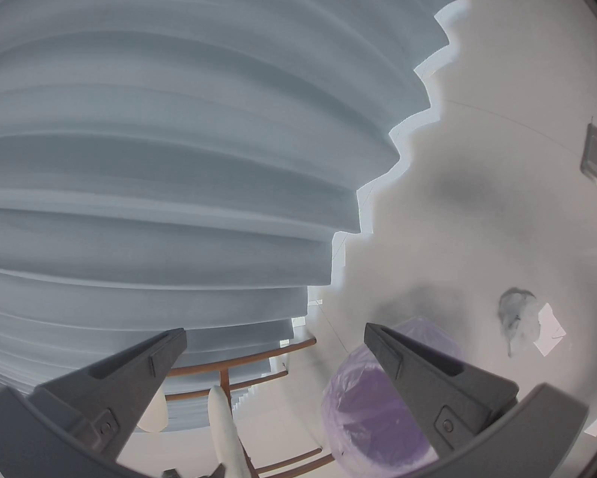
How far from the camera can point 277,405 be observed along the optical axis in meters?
0.94

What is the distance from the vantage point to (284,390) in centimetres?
90.2

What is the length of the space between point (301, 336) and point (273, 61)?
93.7cm

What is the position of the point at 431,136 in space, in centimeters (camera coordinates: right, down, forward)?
(35.2, -26.2, 42.1)

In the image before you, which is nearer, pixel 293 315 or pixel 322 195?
pixel 322 195

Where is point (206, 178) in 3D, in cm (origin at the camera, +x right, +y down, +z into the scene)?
(-16.9, -11.3, 32.8)

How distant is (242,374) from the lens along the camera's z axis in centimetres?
86.8

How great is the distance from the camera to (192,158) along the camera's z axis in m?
0.30

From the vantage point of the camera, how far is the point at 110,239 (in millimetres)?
293

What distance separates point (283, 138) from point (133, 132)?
0.899 feet

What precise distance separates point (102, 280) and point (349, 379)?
1.740ft

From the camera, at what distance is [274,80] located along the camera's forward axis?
255mm

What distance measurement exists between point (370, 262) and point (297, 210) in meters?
0.29

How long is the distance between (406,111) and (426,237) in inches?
12.86

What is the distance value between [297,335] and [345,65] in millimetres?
966

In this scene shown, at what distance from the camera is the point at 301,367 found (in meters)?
0.82

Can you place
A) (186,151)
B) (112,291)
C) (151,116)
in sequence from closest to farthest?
(151,116), (186,151), (112,291)

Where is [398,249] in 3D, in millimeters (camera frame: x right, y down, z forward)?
(279, 30, 513)

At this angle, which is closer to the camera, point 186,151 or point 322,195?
point 186,151

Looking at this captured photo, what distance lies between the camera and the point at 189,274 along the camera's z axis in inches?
15.68

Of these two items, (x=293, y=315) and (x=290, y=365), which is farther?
(x=290, y=365)

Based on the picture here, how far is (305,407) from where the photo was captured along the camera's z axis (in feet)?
2.46

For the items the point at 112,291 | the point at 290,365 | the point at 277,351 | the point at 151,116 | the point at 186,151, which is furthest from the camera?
the point at 290,365
